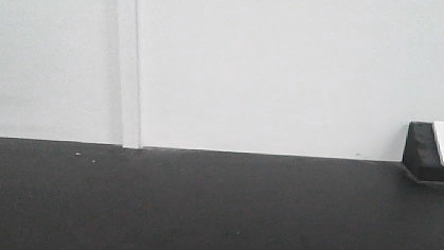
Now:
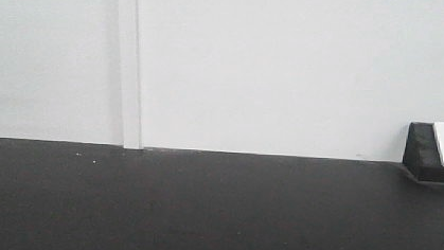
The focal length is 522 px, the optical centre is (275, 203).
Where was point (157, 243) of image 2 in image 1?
[156, 242]
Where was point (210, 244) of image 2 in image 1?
[209, 244]
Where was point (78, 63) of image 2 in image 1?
[78, 62]
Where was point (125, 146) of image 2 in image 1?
[124, 146]
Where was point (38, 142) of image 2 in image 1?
[38, 142]
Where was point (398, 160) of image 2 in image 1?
[398, 160]
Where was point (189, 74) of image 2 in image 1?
[188, 74]
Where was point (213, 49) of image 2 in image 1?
[213, 48]
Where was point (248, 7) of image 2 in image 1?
[247, 7]
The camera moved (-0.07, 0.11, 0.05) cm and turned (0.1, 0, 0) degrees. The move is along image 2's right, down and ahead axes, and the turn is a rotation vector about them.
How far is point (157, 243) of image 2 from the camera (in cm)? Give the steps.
Same point in image 1: (156, 242)
Lens distortion: small
Corrected for the turn = (156, 242) rotated by (-0.1, 0, 0) degrees = (156, 243)
Parallax in x = 156 - 157 = -1 px, too small to triangulate
Depth by eye: about 52.1 cm
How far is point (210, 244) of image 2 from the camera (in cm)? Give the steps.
Same point in image 1: (209, 244)
Lens distortion: small
Corrected for the turn = (209, 244) rotated by (-0.1, 0, 0) degrees = (209, 245)
Parallax in x = 209 - 210 = -1 px, too small to triangulate
Depth by eye: about 52.8 cm
